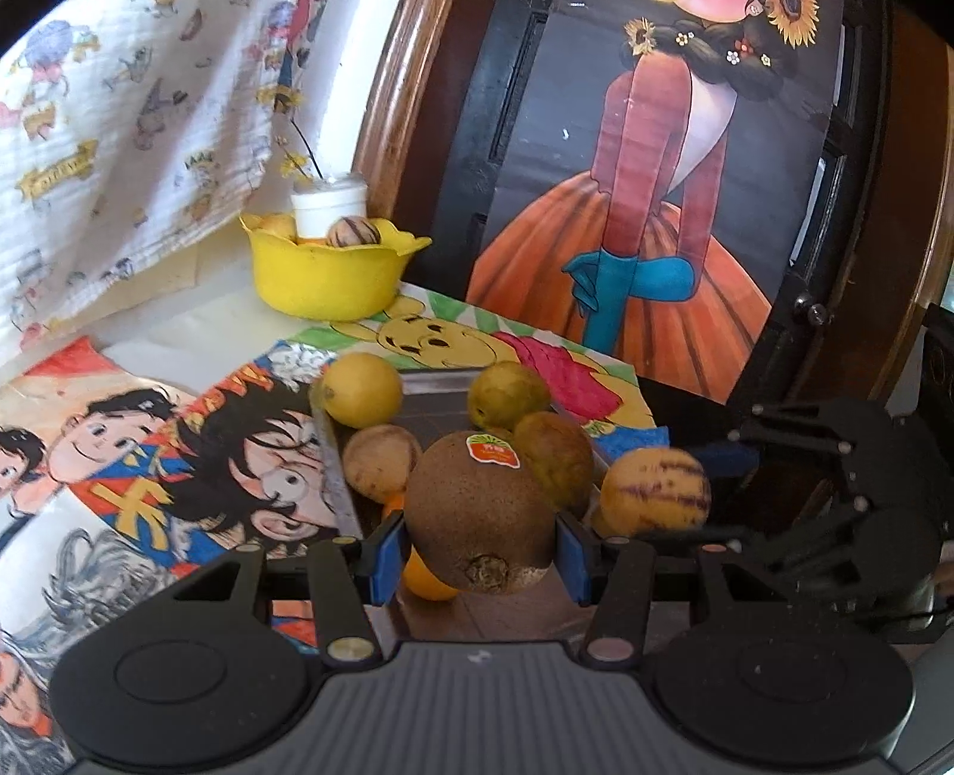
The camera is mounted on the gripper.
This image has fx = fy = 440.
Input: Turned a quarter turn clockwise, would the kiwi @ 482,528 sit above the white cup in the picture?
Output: No.
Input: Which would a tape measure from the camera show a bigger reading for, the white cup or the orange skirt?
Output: The orange skirt.
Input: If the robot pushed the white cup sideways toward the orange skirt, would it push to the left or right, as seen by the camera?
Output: Right.
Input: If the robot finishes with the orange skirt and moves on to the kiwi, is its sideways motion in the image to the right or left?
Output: Left.
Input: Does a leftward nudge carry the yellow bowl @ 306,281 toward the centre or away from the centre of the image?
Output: Away from the centre.
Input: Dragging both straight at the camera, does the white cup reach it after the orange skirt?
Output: No.
